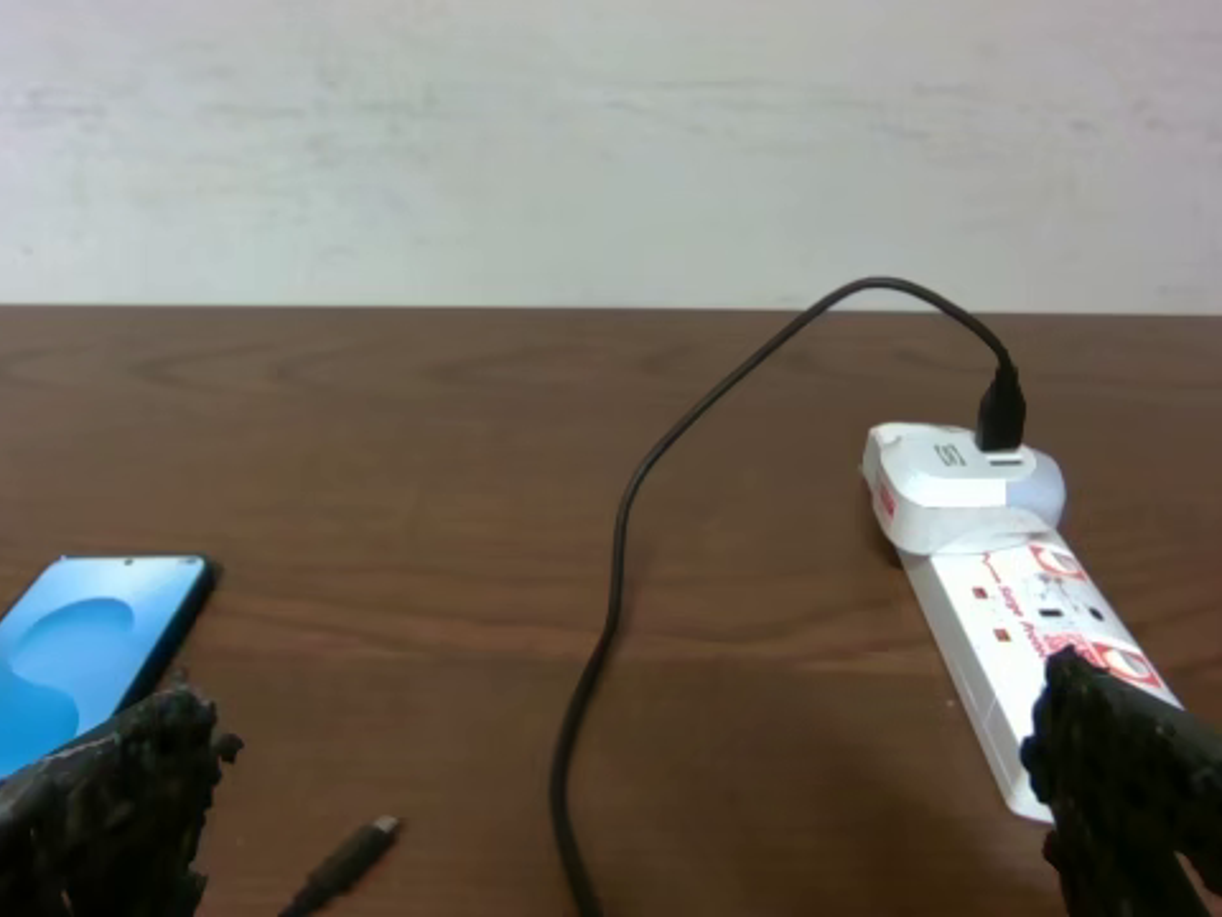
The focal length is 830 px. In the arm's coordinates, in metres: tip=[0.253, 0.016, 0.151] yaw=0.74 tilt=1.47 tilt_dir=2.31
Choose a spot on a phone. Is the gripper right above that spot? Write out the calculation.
Phone: at (70, 661)
Going straight down, the gripper lands: below the picture
Offset right in the picture: about -0.201 m
Offset up in the picture: about 0.163 m
Picture right, in the arm's axes = (cos(yaw), sin(yaw)) = (cos(0.74), sin(0.74)) = (0.738, 0.674)
Picture up, in the arm's axes = (-sin(yaw), cos(yaw)) = (-0.674, 0.738)
Move = offset right * picture right + offset up * picture up = -0.201 * (0.738, 0.674) + 0.163 * (-0.674, 0.738) = (-0.258, -0.015) m
Target = tip + move = (0.253, 0.016) + (-0.258, -0.015) = (-0.005, 0.001) m
Distance to move = sqrt((-0.258)^2 + (-0.015)^2) = 0.258 m
Lined up (within 0.02 m)? 0.258 >= 0.02, so no
